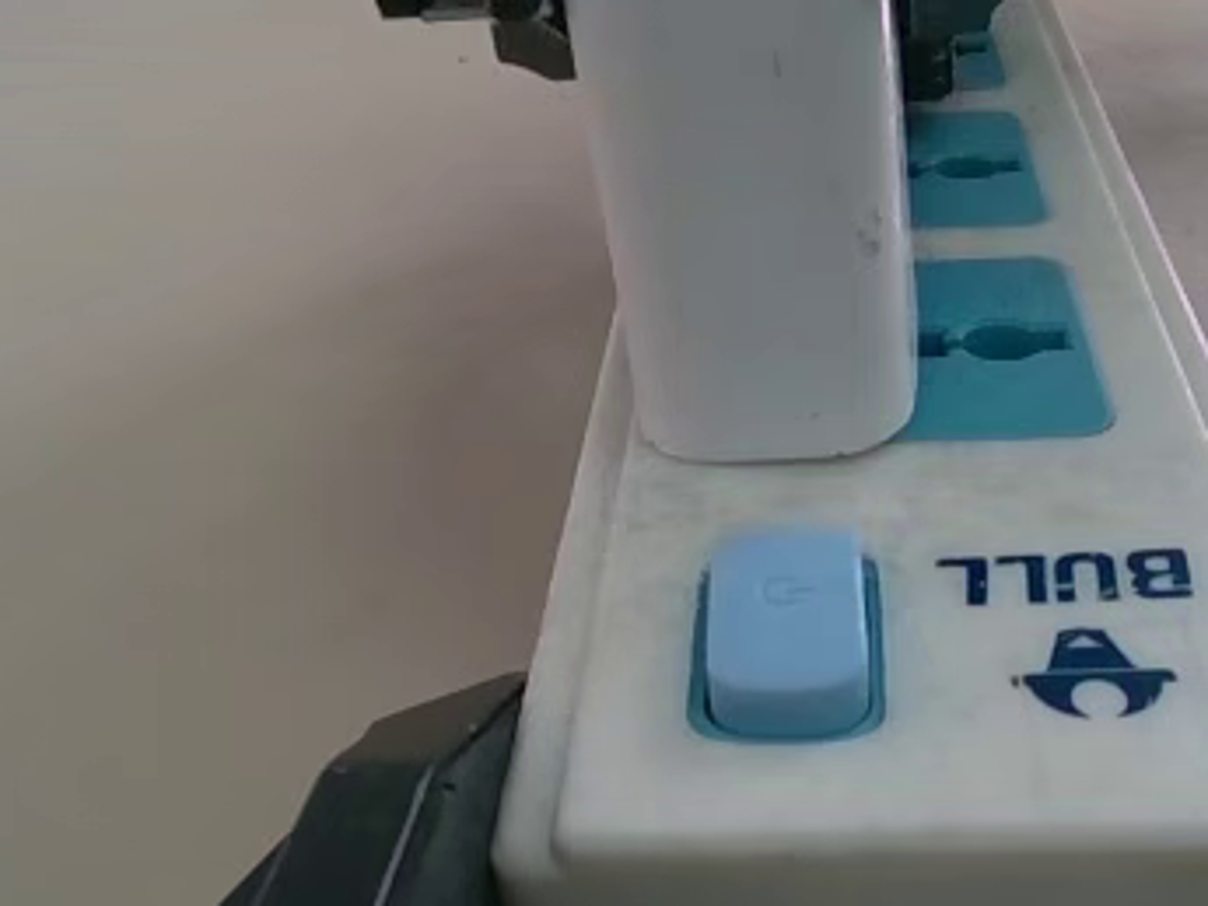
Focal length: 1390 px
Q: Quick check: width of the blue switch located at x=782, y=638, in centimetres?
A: 1.2 centimetres
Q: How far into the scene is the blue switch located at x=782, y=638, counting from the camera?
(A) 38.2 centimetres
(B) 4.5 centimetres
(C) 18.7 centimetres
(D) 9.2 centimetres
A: (D) 9.2 centimetres
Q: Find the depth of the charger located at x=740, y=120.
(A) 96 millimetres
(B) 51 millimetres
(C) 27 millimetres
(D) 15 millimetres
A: (A) 96 millimetres
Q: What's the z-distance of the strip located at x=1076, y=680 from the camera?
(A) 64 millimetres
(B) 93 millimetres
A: (B) 93 millimetres
